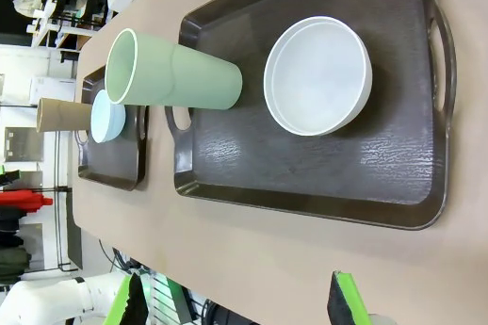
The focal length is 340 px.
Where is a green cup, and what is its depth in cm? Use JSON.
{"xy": [182, 74], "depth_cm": 36.2}
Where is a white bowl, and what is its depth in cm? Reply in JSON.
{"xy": [317, 74], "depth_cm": 33.4}
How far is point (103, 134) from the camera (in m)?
0.67
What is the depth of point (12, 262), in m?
3.37
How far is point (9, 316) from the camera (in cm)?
71.0
